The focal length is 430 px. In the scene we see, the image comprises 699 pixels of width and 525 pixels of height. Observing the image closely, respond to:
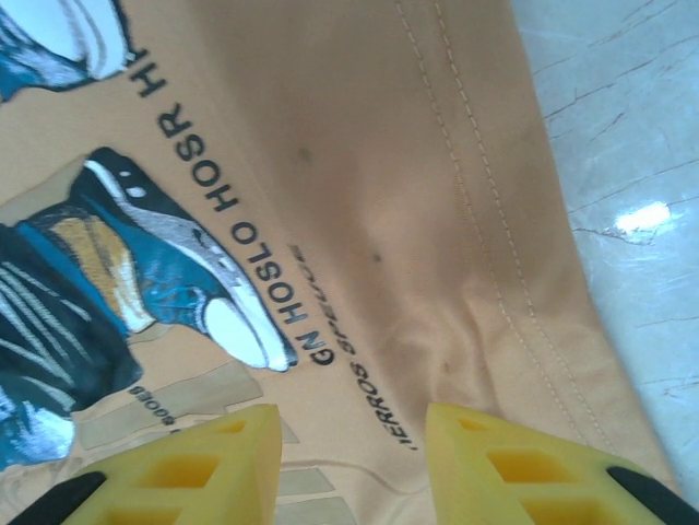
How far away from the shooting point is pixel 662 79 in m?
0.083

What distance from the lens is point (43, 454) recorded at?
199 mm

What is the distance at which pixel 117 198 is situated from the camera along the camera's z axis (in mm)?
120

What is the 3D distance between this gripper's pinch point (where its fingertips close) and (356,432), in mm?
61

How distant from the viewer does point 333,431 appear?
5.94 inches

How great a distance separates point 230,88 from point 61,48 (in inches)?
1.68

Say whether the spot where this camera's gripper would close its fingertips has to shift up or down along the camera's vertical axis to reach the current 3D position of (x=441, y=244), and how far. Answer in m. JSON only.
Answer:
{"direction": "up", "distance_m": 0.040}

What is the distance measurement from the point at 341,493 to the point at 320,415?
4.4 centimetres

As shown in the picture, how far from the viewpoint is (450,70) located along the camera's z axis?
0.089 meters

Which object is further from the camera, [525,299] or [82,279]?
[82,279]

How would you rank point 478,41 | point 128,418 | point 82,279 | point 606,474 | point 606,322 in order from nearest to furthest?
point 606,474 < point 478,41 < point 606,322 < point 82,279 < point 128,418

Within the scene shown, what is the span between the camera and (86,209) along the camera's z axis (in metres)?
0.124

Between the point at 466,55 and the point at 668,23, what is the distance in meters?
0.036

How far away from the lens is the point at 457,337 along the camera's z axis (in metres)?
0.122

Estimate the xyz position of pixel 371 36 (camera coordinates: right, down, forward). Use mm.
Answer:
(6, -47, 89)

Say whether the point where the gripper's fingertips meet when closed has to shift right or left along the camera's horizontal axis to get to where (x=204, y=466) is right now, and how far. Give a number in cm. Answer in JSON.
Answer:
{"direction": "left", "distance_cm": 2.4}

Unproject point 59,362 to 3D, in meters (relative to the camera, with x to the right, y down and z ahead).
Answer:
(-0.108, 0.037, 0.161)

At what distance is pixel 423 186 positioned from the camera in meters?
0.102

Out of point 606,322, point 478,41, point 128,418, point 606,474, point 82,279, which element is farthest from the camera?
point 128,418

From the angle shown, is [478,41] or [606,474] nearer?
[606,474]

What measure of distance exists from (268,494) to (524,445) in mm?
48

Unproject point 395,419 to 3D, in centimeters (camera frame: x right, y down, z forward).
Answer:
(1.7, 5.2, 14.2)

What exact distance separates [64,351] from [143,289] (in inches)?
2.07

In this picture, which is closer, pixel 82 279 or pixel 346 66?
pixel 346 66

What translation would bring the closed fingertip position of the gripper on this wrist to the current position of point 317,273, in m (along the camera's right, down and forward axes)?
(-0.009, -0.032, 0.027)

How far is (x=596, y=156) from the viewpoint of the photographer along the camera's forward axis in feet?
0.301

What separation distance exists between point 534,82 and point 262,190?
67 mm
